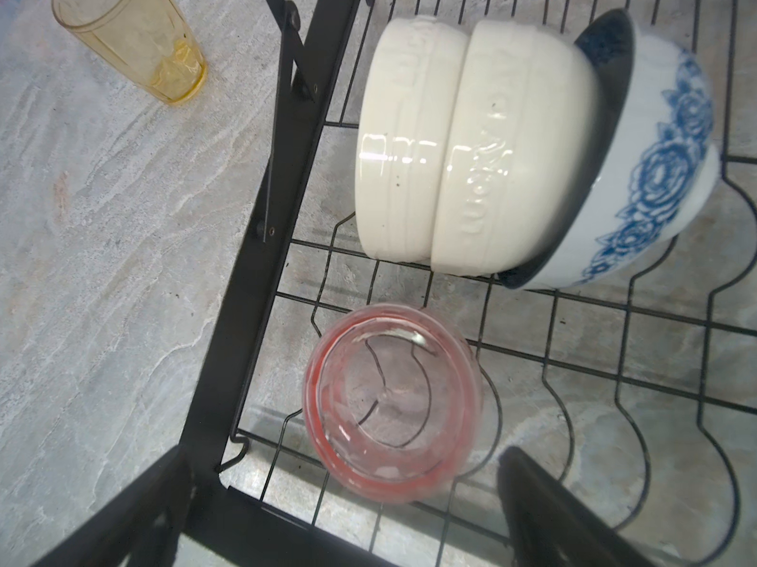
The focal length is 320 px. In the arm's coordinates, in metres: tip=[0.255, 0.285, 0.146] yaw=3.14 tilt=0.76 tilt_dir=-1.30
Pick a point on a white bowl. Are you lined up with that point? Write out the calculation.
White bowl: pixel (415, 67)
Going straight down, the gripper lands at: (353, 451)
Error right in the picture ≈ 0.030 m
Error up in the picture ≈ 0.130 m
Picture right, in the arm's axes = (cos(yaw), sin(yaw)) = (cos(3.14), sin(3.14)) = (-1.000, 0.002)
Picture up, in the arm's axes = (-sin(yaw), cos(yaw)) = (-0.002, -1.000)
Move = error right · picture right + error up · picture up = 0.030 · (-1.000, 0.002) + 0.130 · (-0.002, -1.000) = (-0.030, -0.130) m
Target = tip + move = (0.255, 0.285) + (-0.030, -0.130) = (0.225, 0.155) m
Distance to move = √((-0.030)² + (-0.130)²) = 0.133 m
Lined up (within 0.02 m)? 0.133 ≥ 0.02, so no
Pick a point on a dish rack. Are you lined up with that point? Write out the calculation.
Dish rack: pixel (628, 391)
Going straight down, the gripper lands at: (353, 451)
Error right in the picture ≈ 0.140 m
Error up in the picture ≈ 0.013 m
Picture right, in the arm's axes = (cos(yaw), sin(yaw)) = (cos(3.14), sin(3.14)) = (-1.000, 0.002)
Picture up, in the arm's axes = (-sin(yaw), cos(yaw)) = (-0.002, -1.000)
Move = error right · picture right + error up · picture up = 0.140 · (-1.000, 0.002) + 0.013 · (-0.002, -1.000) = (-0.140, -0.013) m
Target = tip + move = (0.255, 0.285) + (-0.140, -0.013) = (0.115, 0.272) m
Distance to move = √((-0.140)² + (-0.013)²) = 0.141 m
Lined up (within 0.02 m)? 0.141 ≥ 0.02, so no
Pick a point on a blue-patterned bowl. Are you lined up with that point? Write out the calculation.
Blue-patterned bowl: pixel (657, 89)
Going straight down, the gripper lands at: (353, 451)
Error right in the picture ≈ 0.105 m
Error up in the picture ≈ 0.106 m
Picture right, in the arm's axes = (cos(yaw), sin(yaw)) = (cos(3.14), sin(3.14)) = (-1.000, 0.002)
Picture up, in the arm's axes = (-sin(yaw), cos(yaw)) = (-0.002, -1.000)
Move = error right · picture right + error up · picture up = 0.105 · (-1.000, 0.002) + 0.106 · (-0.002, -1.000) = (-0.105, -0.106) m
Target = tip + move = (0.255, 0.285) + (-0.105, -0.106) = (0.150, 0.179) m
Distance to move = √((-0.105)² + (-0.106)²) = 0.149 m
Lined up (within 0.02 m)? 0.149 ≥ 0.02, so no
